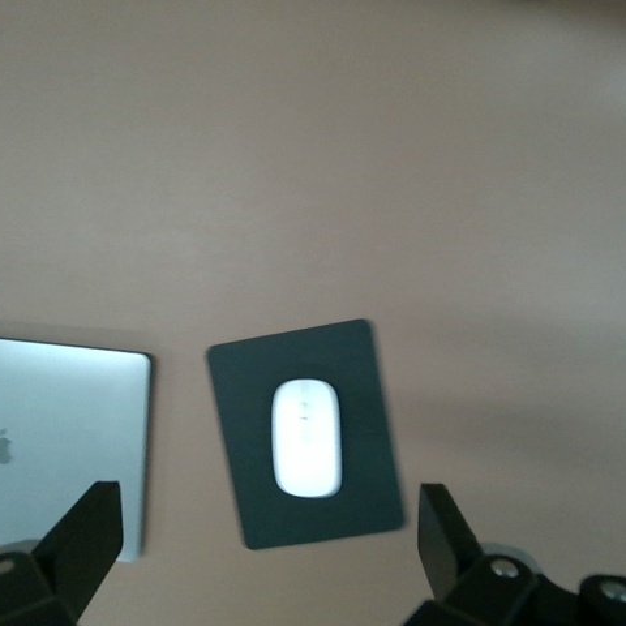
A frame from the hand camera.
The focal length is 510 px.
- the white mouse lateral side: Right.
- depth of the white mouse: 45.8 cm.
